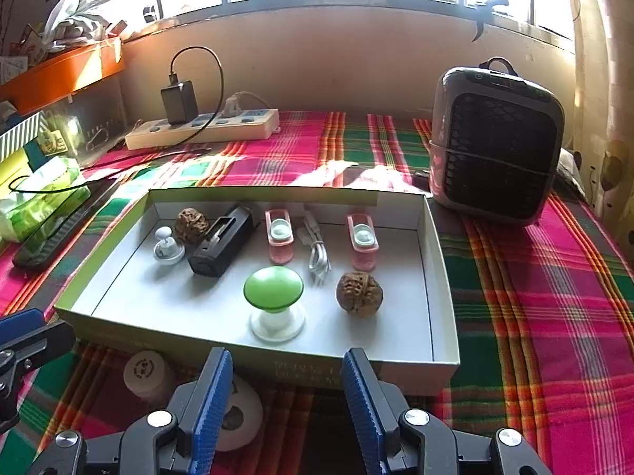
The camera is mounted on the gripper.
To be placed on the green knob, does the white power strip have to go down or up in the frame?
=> Down.
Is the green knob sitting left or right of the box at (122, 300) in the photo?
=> Right.
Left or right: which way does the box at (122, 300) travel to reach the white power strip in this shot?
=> Right.
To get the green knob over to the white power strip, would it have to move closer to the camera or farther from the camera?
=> Farther.
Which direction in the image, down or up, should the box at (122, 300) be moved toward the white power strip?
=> Up.
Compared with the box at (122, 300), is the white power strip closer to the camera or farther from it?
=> Farther.
